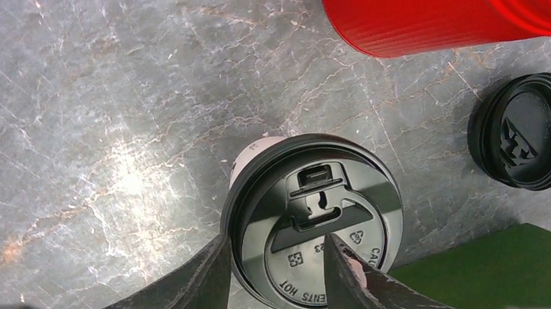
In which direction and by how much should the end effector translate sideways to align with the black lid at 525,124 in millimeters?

right 206

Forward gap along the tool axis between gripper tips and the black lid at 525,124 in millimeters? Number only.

151

